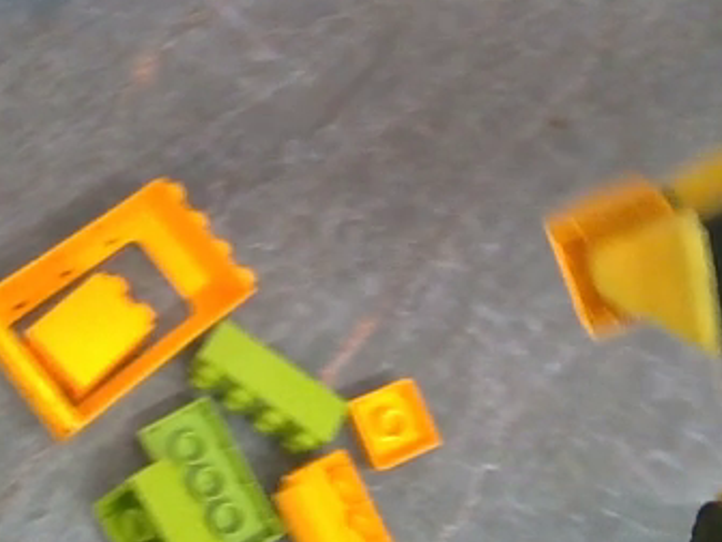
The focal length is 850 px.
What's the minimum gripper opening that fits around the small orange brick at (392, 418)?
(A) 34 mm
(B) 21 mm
A
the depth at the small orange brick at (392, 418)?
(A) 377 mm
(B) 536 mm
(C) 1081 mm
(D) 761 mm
A
